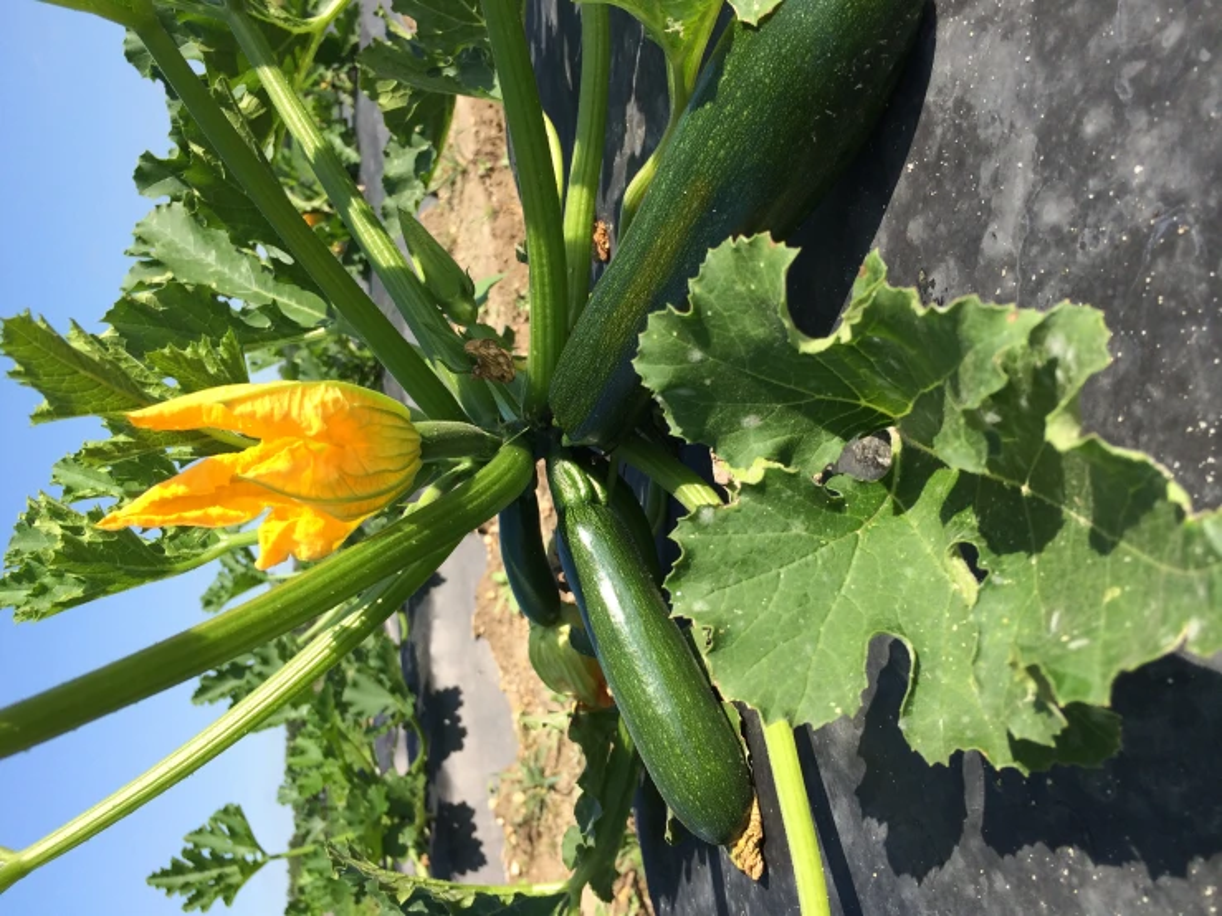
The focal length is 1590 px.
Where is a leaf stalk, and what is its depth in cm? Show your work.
Pixel: (298, 232)
Opposite edges: (136, 23), (443, 417)
Apparent span = √((443 − 136)² + (417 − 23)²) = 499 px
Real span ≈ 23.6 cm
Depth = focal length × real span ÷ apparent span = 1590 × 23.6 ÷ 499 = 75.2 cm
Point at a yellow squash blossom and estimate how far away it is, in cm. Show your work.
Pixel: (286, 465)
Opposite edges: (98, 524), (419, 448)
Apparent span = √((419 − 98)² + (524 − 448)²) = 330 px
Real span ≈ 12.9 cm
Depth = focal length × real span ÷ apparent span = 1590 × 12.9 ÷ 330 = 62.2 cm
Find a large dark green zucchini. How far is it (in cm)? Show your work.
Pixel: (652, 668)
Opposite edges: (556, 463), (731, 840)
Apparent span = √((731 − 556)² + (840 − 463)²) = 416 px
Real span ≈ 18.9 cm
Depth = focal length × real span ÷ apparent span = 1590 × 18.9 ÷ 416 = 72.2 cm
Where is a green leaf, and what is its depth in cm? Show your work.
Pixel: (822, 372)
Opposite edges: (637, 359), (1097, 366)
Apparent span = √((1097 − 637)² + (366 − 359)²) = 460 px
Real span ≈ 17.6 cm
Depth = focal length × real span ÷ apparent span = 1590 × 17.6 ÷ 460 = 60.8 cm
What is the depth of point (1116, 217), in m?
0.566
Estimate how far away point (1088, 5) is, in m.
0.580
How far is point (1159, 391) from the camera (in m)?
0.547
